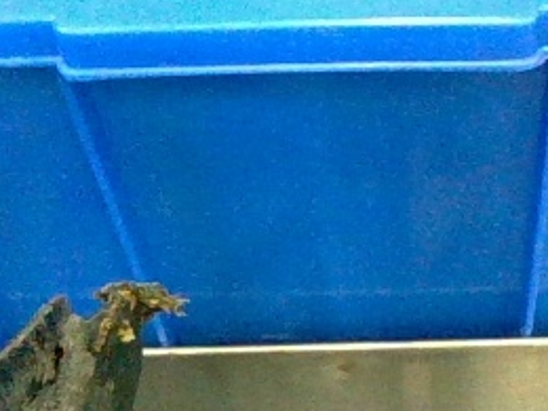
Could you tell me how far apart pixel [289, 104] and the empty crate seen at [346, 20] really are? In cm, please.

4.0 centimeters

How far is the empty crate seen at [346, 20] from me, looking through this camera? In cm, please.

20.1 centimeters

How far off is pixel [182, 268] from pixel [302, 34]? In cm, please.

11.9 centimeters

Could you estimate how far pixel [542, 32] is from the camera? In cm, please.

19.7 centimeters

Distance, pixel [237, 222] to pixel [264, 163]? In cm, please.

3.0 centimeters

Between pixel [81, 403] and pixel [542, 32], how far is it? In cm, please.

14.9 centimeters

